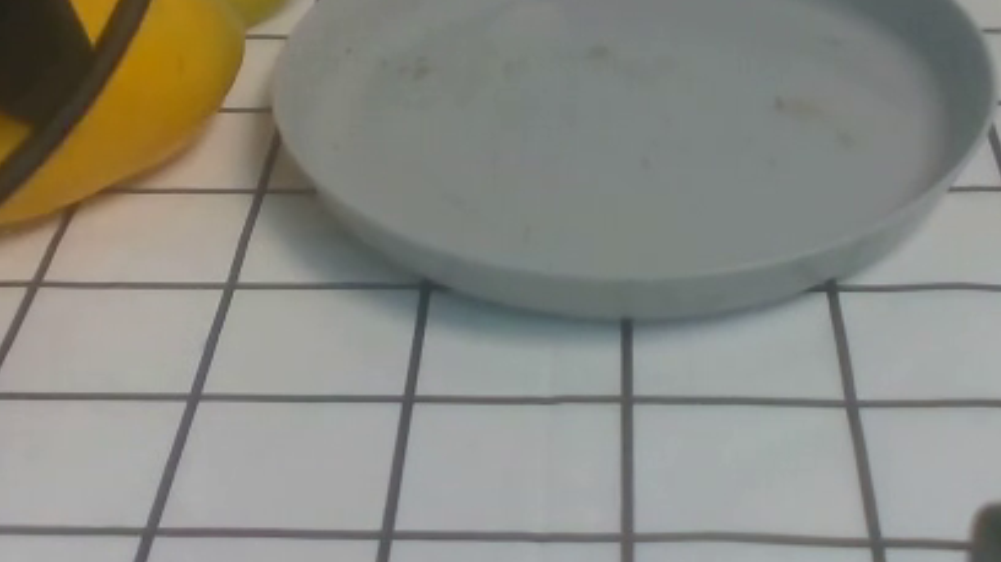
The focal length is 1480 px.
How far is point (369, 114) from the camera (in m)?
0.420
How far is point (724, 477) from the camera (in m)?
0.314
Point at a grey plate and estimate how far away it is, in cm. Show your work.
Location: (631, 119)
Edge pixels: (273, 111), (992, 111)
Size in pixels = 992 - 273 = 719 px
Actual size ≈ 18.9 cm
Depth = focal length * actual size / size in pixels = 1480 * 18.9 / 719 = 38.9 cm
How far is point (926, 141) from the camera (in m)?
0.403
